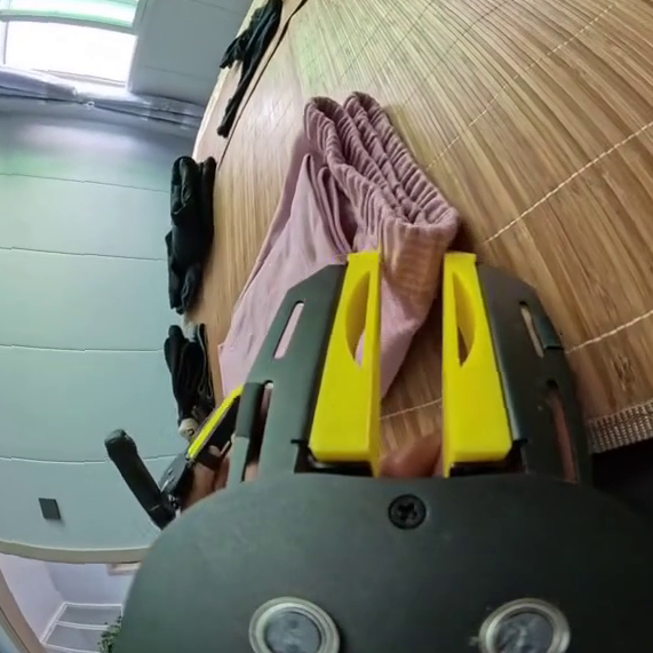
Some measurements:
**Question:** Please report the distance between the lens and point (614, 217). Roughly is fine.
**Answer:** 4 inches

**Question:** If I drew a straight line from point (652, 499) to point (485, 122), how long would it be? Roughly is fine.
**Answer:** 10 inches

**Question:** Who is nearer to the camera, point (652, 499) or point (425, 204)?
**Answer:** point (652, 499)

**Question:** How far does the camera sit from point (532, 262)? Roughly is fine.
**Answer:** 6 inches

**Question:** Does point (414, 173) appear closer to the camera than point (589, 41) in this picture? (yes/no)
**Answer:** no

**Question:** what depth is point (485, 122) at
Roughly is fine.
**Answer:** 7 inches

